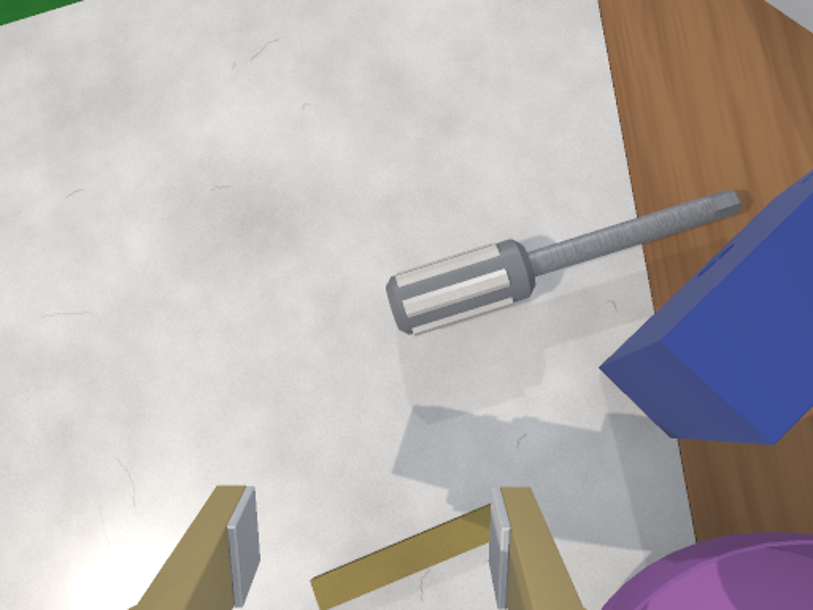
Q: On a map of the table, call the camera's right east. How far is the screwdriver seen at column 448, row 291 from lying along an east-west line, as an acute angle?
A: 16°
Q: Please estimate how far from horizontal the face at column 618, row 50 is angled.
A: 0°
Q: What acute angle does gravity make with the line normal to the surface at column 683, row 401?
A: 90°
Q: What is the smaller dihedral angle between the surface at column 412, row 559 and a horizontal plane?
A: 0°
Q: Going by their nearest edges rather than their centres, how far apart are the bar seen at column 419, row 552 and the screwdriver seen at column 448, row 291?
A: 2.6 inches
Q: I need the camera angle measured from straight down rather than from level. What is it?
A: 13°
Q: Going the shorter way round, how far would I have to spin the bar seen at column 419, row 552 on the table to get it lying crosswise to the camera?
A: 22°
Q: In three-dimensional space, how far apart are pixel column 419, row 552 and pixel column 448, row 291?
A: 3.7 inches
